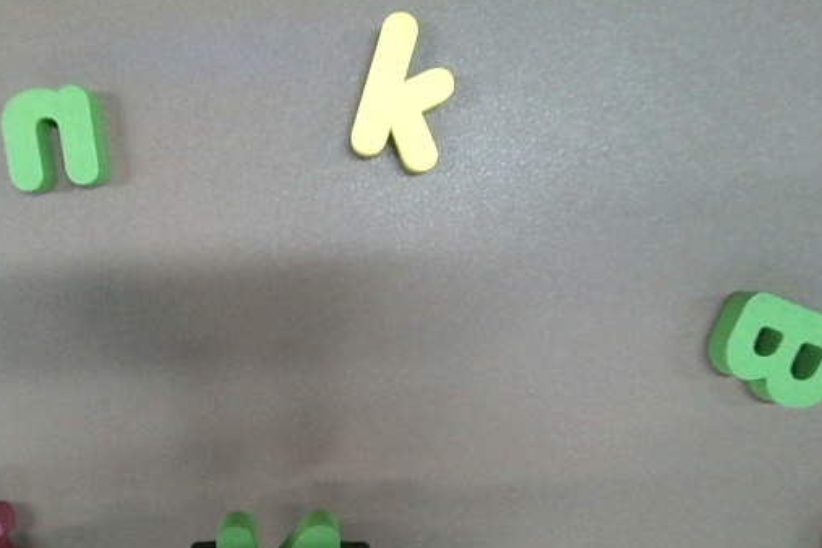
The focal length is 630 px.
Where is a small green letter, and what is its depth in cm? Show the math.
Position in the image: (70, 109)
Opposite edges: (5, 144), (105, 133)
Span in pixels = √((105 - 5)² + (144 - 133)²) = 101 px
True span ≈ 2.5 cm
Depth = focal length × true span / span in pixels = 630 × 2.5 / 101 = 15.6 cm
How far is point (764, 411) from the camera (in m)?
0.17
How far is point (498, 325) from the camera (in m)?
0.17
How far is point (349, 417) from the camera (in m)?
0.17
